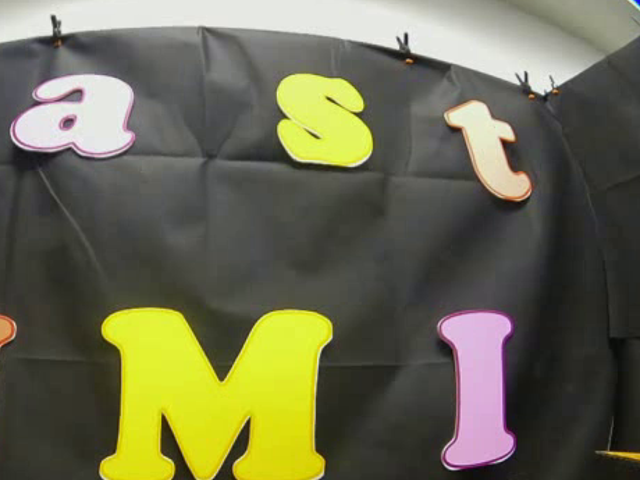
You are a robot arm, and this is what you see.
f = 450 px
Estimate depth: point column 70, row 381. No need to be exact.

Roughly 489mm

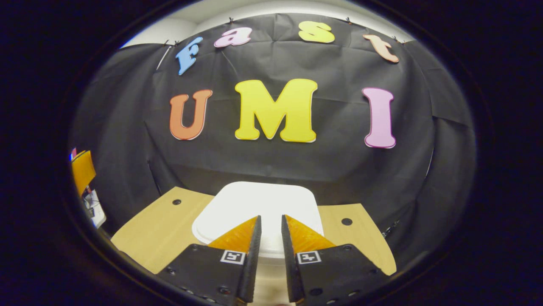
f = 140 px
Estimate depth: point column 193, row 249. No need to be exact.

Roughly 68mm

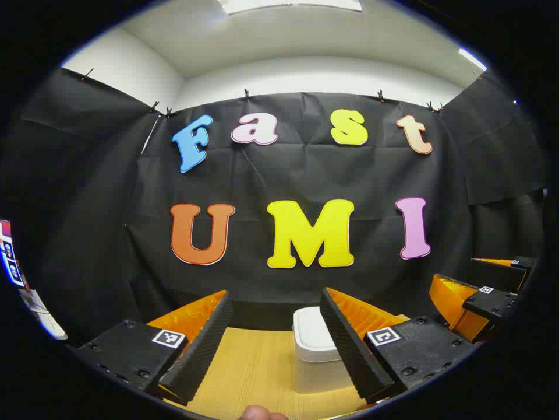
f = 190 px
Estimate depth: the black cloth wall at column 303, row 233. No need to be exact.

Roughly 584mm

